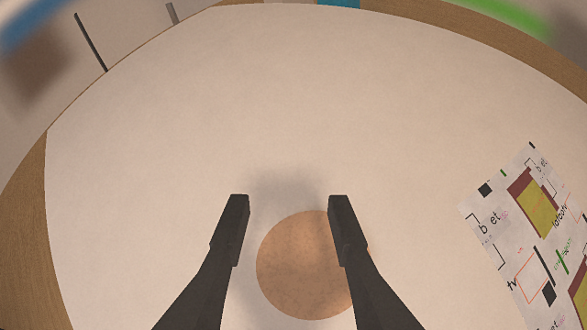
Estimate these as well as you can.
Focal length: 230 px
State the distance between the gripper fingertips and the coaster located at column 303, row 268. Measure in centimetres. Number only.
9.4
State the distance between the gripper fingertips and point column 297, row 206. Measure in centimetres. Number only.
10.8
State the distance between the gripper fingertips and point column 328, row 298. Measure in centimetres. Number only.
10.5
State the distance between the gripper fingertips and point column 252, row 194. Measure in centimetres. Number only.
13.0
